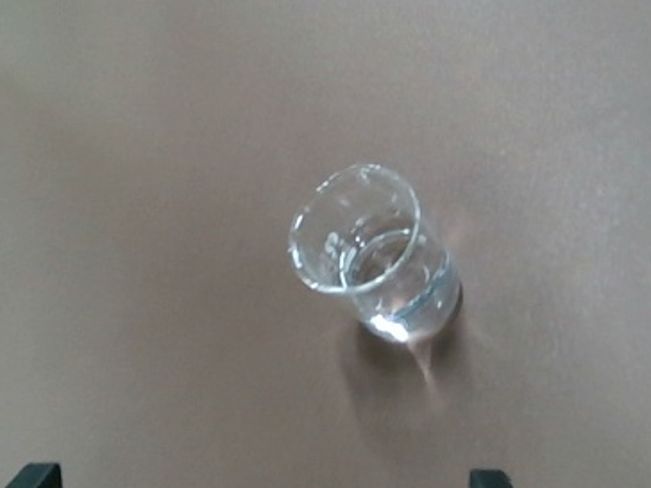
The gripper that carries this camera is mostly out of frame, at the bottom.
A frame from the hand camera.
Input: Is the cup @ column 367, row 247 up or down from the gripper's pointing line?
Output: Up.
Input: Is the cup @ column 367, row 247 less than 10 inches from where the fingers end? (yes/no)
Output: Yes.
